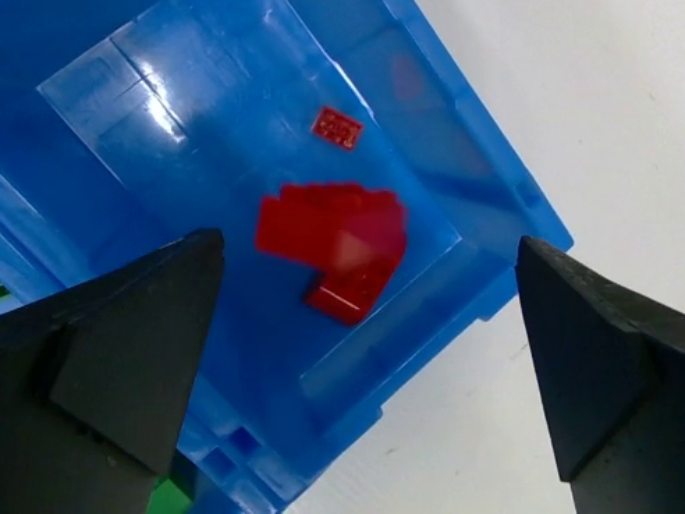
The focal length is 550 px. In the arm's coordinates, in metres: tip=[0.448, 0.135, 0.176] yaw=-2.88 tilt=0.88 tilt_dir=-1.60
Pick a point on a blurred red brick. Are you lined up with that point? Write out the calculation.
Blurred red brick: pixel (333, 251)
Spot straight below the gripper: (289, 202)
Error right in the image ≈ 0.020 m
Error up in the image ≈ -0.024 m
Image right, in the arm's axes = (cos(yaw), sin(yaw)) = (cos(-2.88), sin(-2.88)) = (-0.966, -0.259)
Image up, in the arm's axes = (-sin(yaw), cos(yaw)) = (0.259, -0.966)
Move = error right · image right + error up · image up = 0.020 · (-0.966, -0.259) + (-0.024) · (0.259, -0.966) = (-0.026, 0.018) m
Target = tip + move = (0.448, 0.135) + (-0.026, 0.018) = (0.422, 0.153) m
Distance to move = √((-0.026)² + 0.018²) = 0.032 m
Lined up (within 0.02 m)? 0.032 ≥ 0.02, so no
